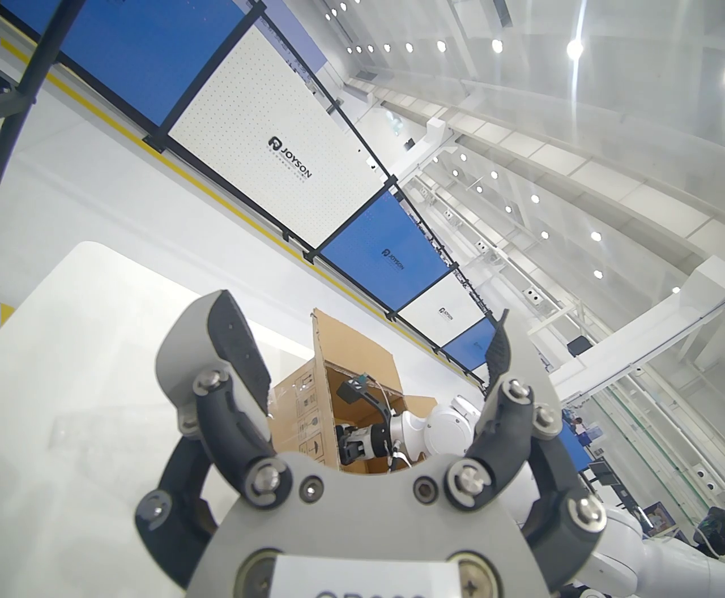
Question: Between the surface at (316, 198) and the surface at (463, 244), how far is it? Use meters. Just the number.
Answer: 5.75

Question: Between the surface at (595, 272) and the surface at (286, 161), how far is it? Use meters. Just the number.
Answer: 7.19

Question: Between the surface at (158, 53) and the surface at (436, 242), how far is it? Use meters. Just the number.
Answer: 2.80

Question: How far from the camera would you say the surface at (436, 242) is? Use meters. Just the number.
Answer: 3.15

